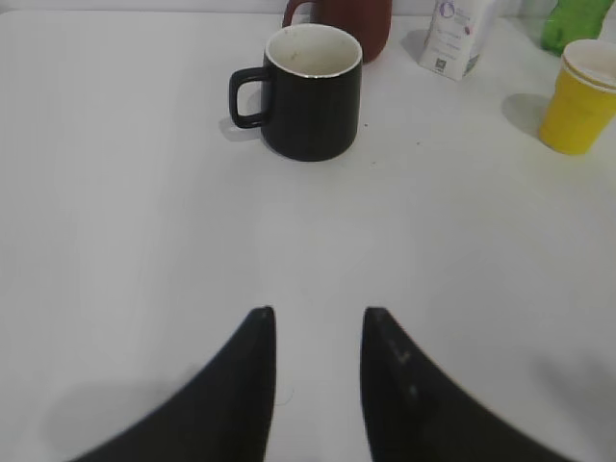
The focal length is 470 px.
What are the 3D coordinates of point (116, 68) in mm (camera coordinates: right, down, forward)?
(-202, -154, 504)

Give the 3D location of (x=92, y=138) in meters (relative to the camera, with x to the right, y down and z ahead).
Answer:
(-0.193, -0.069, 0.428)

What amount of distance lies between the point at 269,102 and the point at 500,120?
0.237 m

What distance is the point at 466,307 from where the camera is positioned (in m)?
0.329

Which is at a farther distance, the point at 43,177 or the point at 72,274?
the point at 43,177

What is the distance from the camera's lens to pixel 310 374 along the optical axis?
0.956 feet

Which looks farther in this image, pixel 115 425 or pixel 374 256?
pixel 374 256

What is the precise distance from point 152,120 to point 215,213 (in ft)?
0.446

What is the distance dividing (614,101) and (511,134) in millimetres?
89

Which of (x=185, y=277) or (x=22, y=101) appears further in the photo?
(x=22, y=101)

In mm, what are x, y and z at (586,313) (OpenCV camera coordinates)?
(193, 68, 332)

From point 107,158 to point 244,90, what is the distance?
0.155 metres

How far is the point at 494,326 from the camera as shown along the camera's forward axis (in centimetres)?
32.0

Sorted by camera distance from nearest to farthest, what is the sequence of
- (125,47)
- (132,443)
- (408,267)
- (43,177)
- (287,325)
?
(132,443), (287,325), (408,267), (43,177), (125,47)

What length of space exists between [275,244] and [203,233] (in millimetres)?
56

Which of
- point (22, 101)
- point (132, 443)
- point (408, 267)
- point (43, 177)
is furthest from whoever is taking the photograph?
point (22, 101)

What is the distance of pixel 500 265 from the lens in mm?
355

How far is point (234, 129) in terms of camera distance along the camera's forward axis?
0.447 metres

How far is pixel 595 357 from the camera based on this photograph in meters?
0.309

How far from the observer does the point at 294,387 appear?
286mm

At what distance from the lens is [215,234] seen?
361 mm

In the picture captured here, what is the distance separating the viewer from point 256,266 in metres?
0.343

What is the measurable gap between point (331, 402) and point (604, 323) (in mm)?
198
